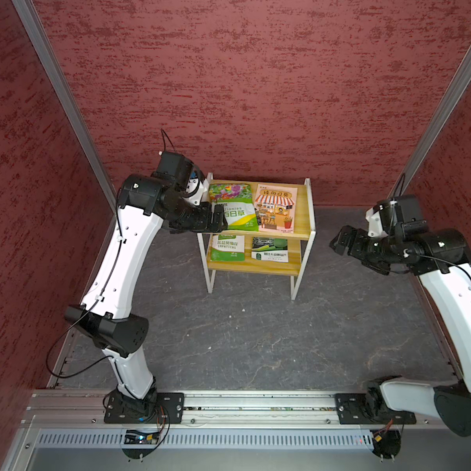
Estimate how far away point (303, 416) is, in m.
0.747
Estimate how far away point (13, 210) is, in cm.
70.6
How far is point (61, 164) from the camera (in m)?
0.890
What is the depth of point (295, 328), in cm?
90.2
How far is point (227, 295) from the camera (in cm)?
97.1
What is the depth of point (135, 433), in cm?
74.3
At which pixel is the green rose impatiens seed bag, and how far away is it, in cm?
(226, 247), 89.2 cm
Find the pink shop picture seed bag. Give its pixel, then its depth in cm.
(276, 203), 77.5 cm
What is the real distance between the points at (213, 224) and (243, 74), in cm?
49.6
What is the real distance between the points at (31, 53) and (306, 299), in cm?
107.8
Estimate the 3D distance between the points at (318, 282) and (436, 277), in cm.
58.1
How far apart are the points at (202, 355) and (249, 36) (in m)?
0.908
